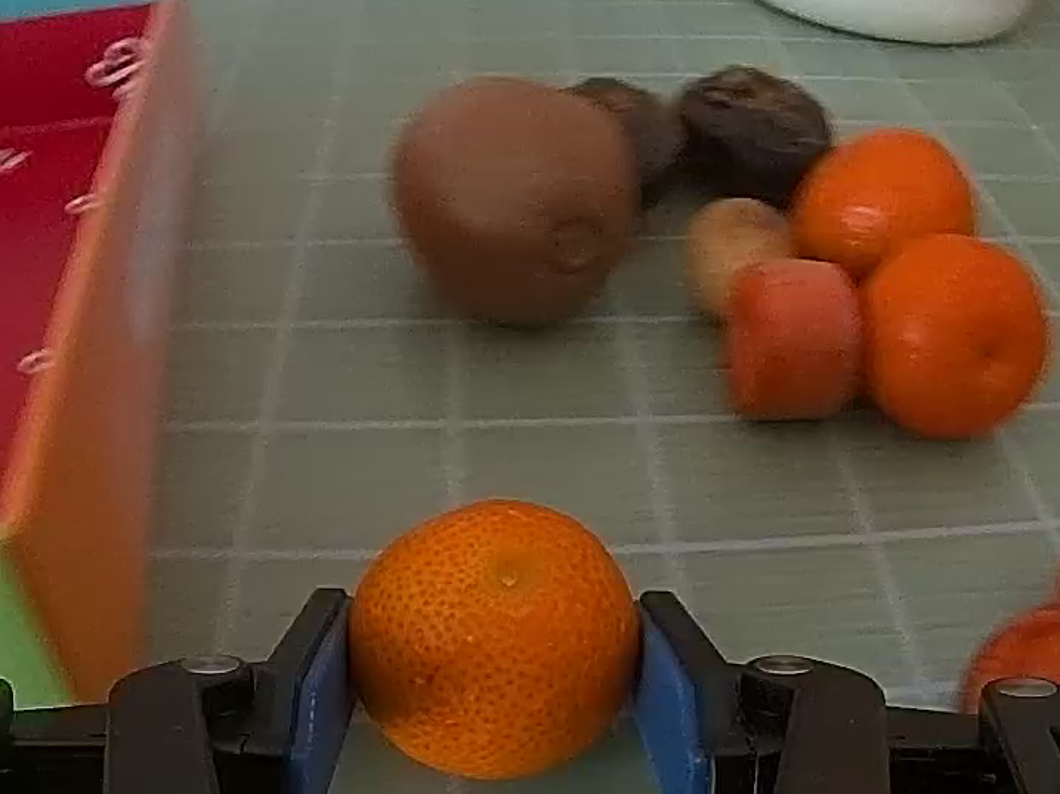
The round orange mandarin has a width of 0.036 meters.
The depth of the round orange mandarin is 0.123 meters.
